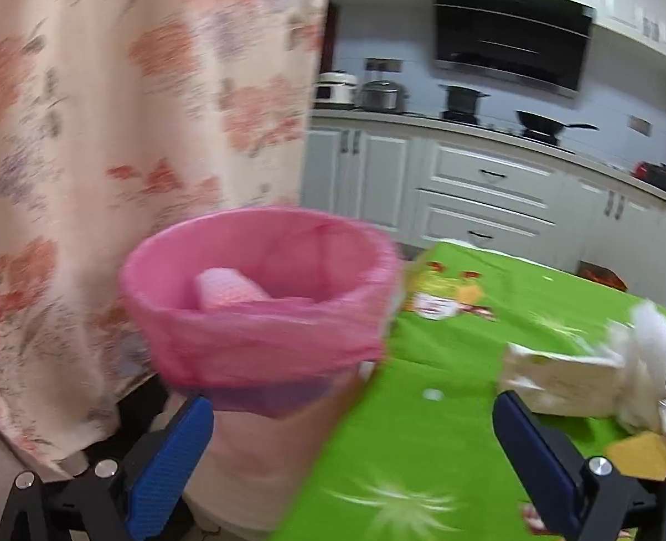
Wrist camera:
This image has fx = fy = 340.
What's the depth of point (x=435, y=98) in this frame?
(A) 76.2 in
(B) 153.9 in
A
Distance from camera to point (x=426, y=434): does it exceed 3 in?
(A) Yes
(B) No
A
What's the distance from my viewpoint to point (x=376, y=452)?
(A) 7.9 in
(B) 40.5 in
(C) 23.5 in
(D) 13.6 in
A
